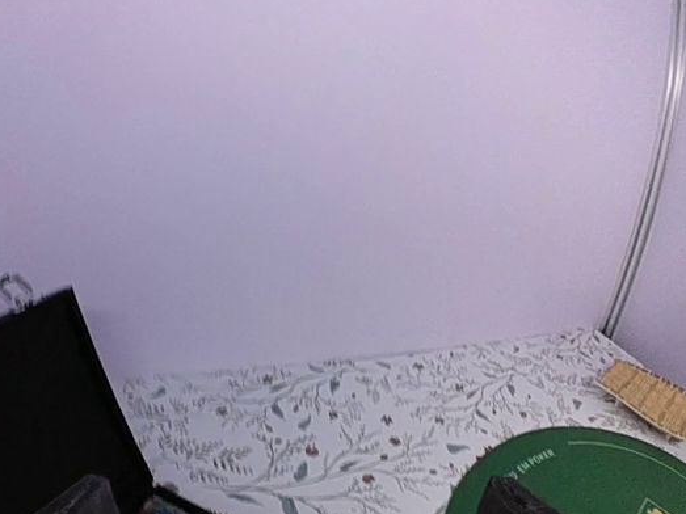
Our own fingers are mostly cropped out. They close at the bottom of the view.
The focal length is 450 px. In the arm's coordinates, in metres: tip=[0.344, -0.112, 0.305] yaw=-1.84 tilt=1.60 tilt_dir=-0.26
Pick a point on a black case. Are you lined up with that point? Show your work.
Black case: at (7, 415)
Where the gripper would land if lowered straight down: below the image
Gap right in the image ~ -0.202 m
Gap up in the image ~ 0.145 m
Image right, in the arm's axes = (cos(yaw), sin(yaw)) = (cos(-1.84), sin(-1.84)) = (-0.266, -0.964)
Image up, in the arm's axes = (-sin(yaw), cos(yaw)) = (0.964, -0.266)
Move = gap right * image right + gap up * image up = -0.202 * (-0.266, -0.964) + 0.145 * (0.964, -0.266) = (0.194, 0.156) m
Target = tip + move = (0.344, -0.112) + (0.194, 0.156) = (0.538, 0.044) m
Length of the move = sqrt(0.194**2 + 0.156**2) = 0.249 m
Lined up (within 0.02 m)? 0.249 >= 0.02, so no
